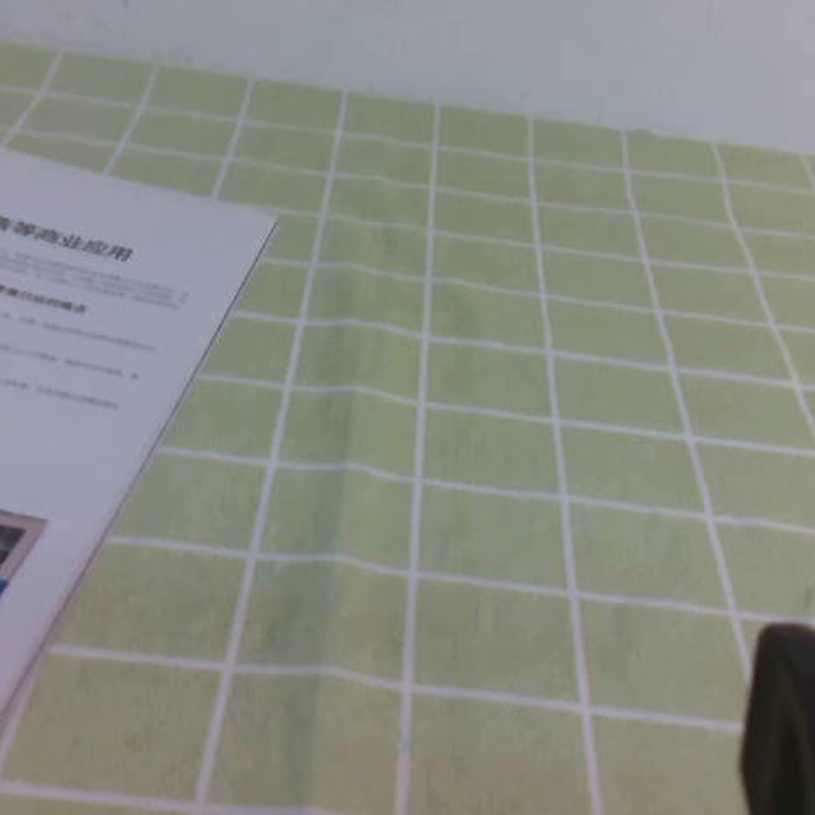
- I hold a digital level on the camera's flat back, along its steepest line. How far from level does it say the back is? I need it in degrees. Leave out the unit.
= 51
